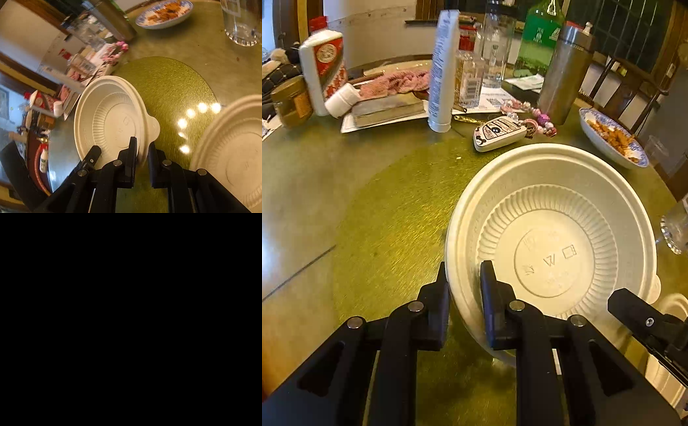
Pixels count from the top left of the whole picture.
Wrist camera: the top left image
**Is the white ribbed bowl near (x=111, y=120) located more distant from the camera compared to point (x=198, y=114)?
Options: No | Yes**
Yes

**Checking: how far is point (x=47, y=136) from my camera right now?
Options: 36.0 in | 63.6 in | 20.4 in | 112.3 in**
20.4 in

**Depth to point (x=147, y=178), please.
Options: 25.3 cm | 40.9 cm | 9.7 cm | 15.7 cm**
15.7 cm

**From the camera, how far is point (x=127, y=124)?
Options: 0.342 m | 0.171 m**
0.171 m

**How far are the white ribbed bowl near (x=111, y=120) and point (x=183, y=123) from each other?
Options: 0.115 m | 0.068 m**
0.115 m

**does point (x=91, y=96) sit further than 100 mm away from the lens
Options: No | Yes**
Yes

